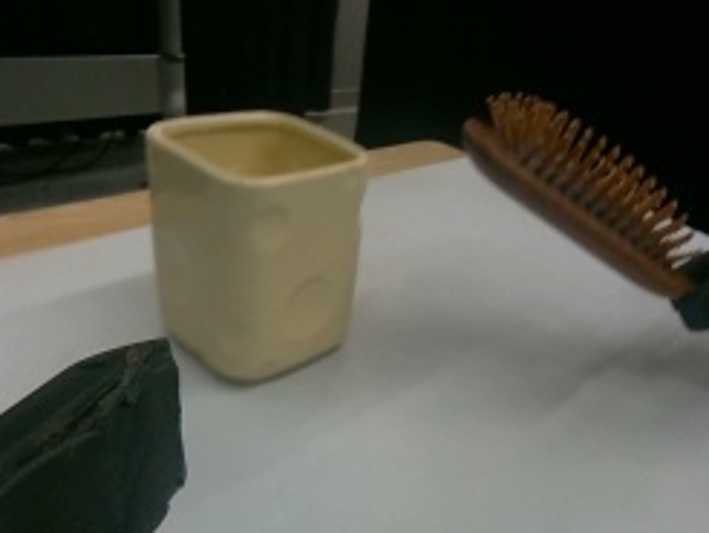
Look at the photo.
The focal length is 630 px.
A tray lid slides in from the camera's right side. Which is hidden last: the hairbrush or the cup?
The cup
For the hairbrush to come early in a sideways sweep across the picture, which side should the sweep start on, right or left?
Right
